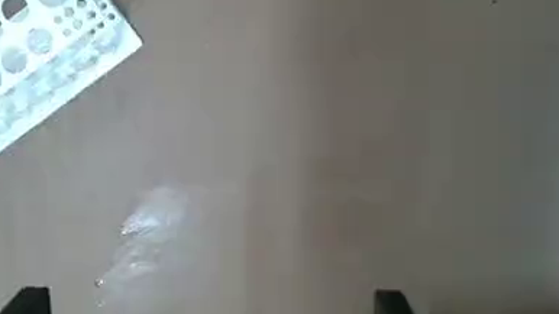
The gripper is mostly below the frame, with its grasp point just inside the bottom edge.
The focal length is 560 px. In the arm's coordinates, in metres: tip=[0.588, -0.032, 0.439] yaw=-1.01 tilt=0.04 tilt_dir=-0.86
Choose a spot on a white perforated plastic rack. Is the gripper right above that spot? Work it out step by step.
White perforated plastic rack: at (51, 34)
Spot straight below the gripper: (230, 115)
Error right in the image ≈ -0.152 m
Error up in the image ≈ 0.084 m
Image right, in the arm's axes = (cos(yaw), sin(yaw)) = (cos(-1.01), sin(-1.01)) = (0.532, -0.847)
Image up, in the arm's axes = (-sin(yaw), cos(yaw)) = (0.847, 0.532)
Move = error right · image right + error up · image up = -0.152 · (0.532, -0.847) + 0.084 · (0.847, 0.532) = (-0.010, 0.173) m
Target = tip + move = (0.588, -0.032) + (-0.010, 0.173) = (0.578, 0.141) m
Length of the move = √((-0.010)² + 0.173²) = 0.173 m
Lined up (within 0.02 m)? 0.173 ≥ 0.02, so no
